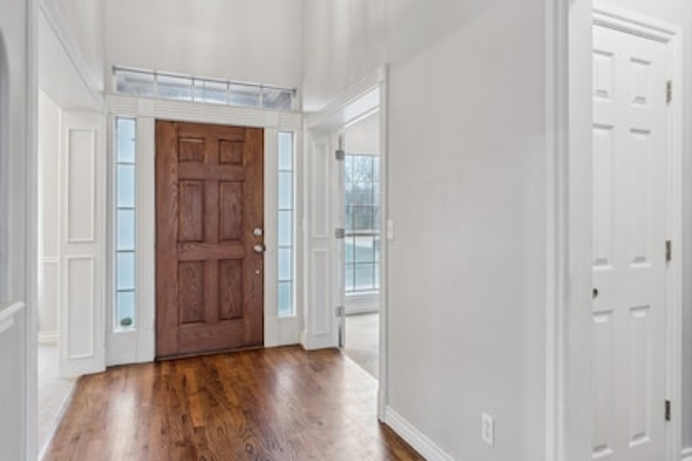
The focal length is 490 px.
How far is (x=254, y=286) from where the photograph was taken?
4.53 metres

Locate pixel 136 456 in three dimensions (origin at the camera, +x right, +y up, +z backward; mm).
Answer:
(-1039, -1136, -2579)

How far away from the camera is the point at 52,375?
388 centimetres

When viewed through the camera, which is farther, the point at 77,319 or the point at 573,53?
the point at 77,319

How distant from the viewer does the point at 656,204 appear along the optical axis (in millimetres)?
2101

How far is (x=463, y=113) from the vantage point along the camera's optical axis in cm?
213

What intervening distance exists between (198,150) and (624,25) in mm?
3403

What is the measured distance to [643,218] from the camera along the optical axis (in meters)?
2.06

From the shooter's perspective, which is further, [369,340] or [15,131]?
[369,340]

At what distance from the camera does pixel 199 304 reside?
4.37 m

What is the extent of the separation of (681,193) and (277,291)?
337 centimetres

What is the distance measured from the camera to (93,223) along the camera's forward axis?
392 centimetres

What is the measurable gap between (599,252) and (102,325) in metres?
3.63

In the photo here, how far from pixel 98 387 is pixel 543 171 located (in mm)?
3405

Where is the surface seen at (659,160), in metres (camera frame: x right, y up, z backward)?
(1.43, 0.32, -2.10)

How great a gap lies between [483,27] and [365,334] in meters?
3.63

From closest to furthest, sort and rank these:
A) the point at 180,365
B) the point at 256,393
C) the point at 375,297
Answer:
the point at 256,393
the point at 180,365
the point at 375,297

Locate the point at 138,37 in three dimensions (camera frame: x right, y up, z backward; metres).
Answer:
(-1.72, 1.62, -4.19)

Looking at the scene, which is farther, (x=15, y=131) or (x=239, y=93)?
(x=239, y=93)

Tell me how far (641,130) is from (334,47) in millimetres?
2419

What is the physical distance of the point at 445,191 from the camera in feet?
7.51

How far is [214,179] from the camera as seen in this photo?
4384mm

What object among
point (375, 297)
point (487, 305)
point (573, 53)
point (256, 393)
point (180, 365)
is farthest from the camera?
point (375, 297)
